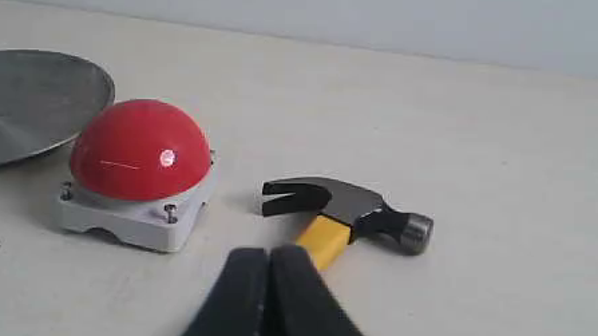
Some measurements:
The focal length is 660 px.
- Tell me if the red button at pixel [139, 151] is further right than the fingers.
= no
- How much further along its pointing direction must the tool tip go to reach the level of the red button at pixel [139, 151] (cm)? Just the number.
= 27.6
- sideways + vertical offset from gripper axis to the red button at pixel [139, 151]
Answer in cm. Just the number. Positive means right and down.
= (-7.4, 9.3)
